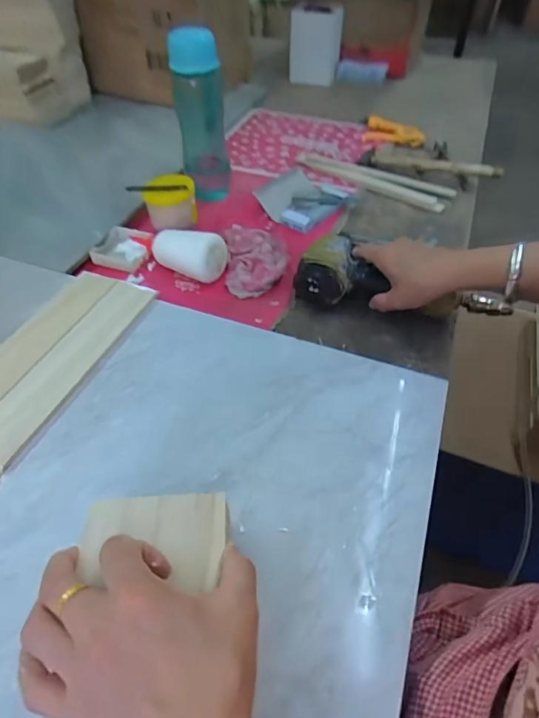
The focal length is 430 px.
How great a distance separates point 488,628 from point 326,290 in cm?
36.1

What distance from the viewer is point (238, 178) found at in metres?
0.827

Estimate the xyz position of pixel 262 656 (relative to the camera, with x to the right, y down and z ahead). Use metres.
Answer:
(-0.005, 0.210, 0.306)

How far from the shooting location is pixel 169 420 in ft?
1.438

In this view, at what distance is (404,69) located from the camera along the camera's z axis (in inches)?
51.50

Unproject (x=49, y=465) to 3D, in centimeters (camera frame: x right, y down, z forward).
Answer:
(-20.4, 9.8, 40.1)

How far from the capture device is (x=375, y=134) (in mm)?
900

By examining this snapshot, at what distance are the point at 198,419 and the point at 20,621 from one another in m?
0.211

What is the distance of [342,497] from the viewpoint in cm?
38.6

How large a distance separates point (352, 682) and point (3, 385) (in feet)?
1.383

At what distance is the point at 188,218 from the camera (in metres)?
0.673

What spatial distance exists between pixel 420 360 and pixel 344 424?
0.140 meters

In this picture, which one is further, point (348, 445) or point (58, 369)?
point (58, 369)

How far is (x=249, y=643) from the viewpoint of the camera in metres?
0.226

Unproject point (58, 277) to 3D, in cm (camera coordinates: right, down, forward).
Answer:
(-28.3, -10.9, 58.4)

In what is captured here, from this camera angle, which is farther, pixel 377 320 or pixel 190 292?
pixel 190 292

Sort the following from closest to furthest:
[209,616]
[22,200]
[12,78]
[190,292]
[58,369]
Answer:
[209,616], [58,369], [190,292], [22,200], [12,78]

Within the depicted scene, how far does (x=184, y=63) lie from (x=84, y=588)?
2.100ft

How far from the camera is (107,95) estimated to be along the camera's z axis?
1.020 m

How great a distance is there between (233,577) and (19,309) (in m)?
0.447

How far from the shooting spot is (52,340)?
19.72 inches

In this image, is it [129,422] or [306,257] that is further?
[306,257]

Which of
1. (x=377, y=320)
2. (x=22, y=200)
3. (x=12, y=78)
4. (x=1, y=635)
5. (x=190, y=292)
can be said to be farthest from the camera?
(x=12, y=78)
